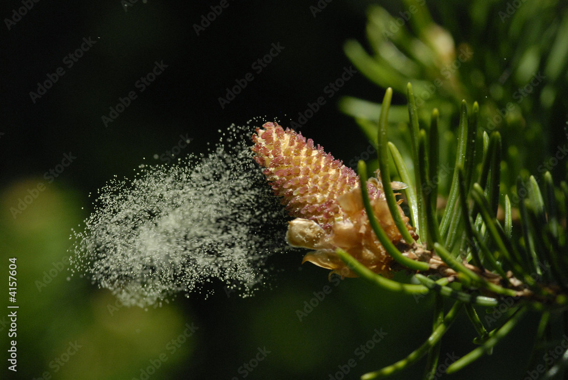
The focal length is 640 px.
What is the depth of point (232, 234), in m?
0.086
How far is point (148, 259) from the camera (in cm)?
8.8
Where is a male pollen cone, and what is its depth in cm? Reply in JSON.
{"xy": [324, 201], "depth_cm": 7.6}
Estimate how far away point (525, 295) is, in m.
0.071
